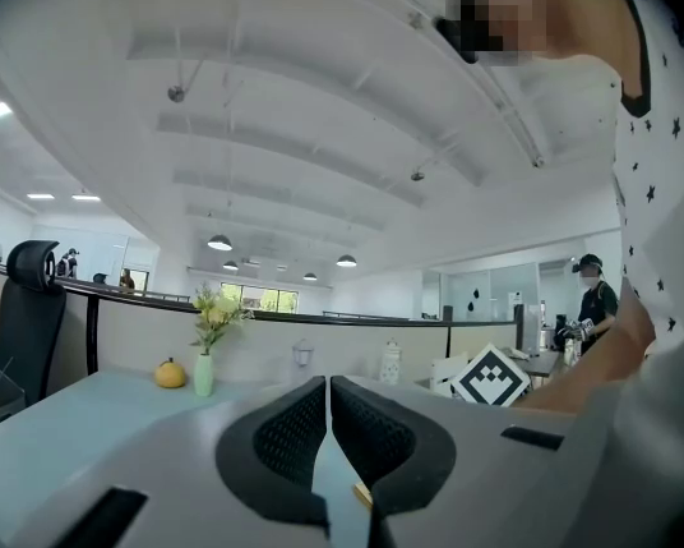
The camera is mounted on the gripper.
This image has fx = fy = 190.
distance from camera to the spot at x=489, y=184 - 119.1 inches
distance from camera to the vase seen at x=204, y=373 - 16.7 inches
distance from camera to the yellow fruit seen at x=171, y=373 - 15.9 inches
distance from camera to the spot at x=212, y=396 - 16.7 inches
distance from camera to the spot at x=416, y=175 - 94.3 inches
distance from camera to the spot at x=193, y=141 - 96.8 inches
